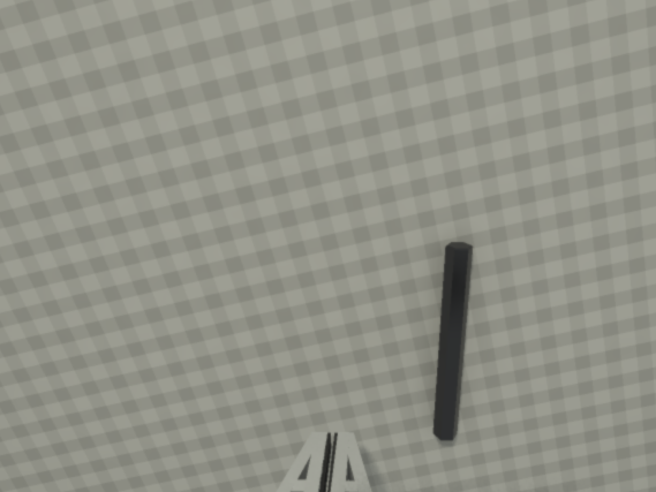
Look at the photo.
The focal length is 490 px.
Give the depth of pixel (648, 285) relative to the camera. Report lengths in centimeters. 12.3 cm
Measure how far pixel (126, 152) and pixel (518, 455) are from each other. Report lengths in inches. 5.3 in
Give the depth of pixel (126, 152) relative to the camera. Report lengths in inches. 4.8 in
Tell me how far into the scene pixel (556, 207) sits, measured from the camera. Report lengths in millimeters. 118 mm
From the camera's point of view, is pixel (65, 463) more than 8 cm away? yep
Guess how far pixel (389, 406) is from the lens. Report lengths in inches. 5.5 in
